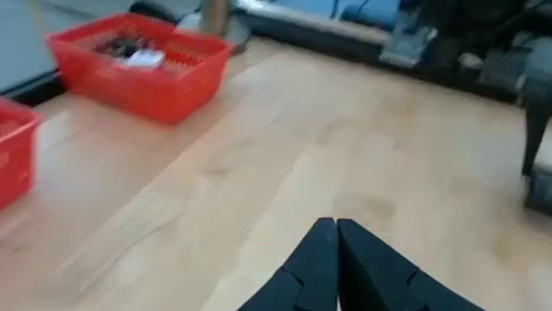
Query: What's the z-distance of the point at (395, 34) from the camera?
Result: About 63.3cm
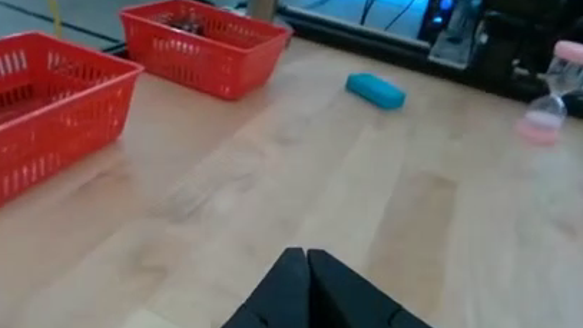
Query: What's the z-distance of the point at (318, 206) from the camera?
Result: About 33.3cm
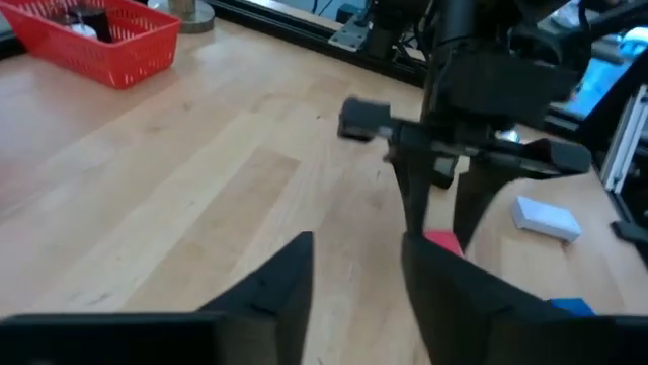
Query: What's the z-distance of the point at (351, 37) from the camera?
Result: About 57.2cm
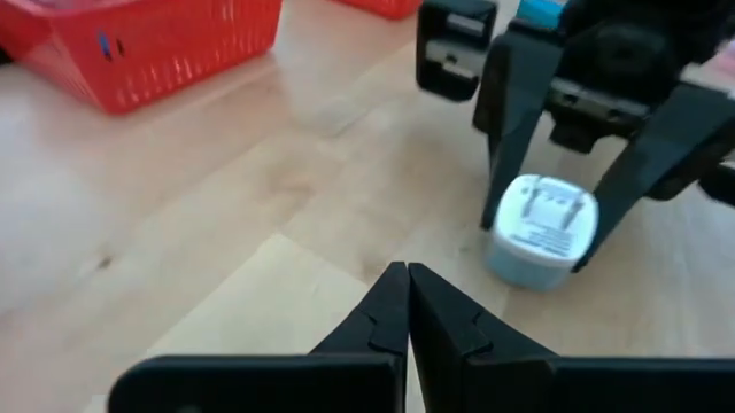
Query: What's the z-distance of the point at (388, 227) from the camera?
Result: About 16.4cm
